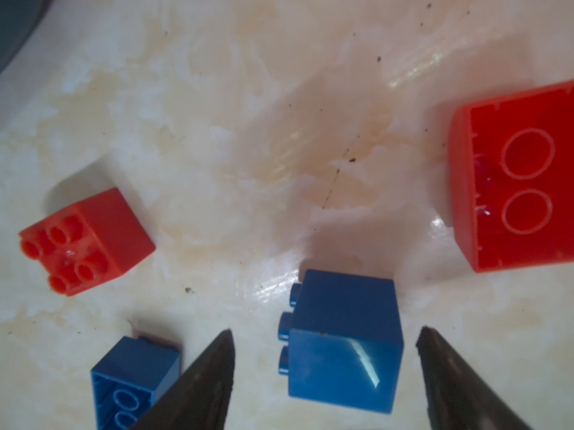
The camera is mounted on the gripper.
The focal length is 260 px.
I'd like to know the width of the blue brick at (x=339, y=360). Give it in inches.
1.7 in
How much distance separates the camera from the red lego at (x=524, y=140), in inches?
2.9 in
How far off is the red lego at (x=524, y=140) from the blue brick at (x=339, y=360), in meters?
0.087 m
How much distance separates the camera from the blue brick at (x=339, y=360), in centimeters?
9.2 cm
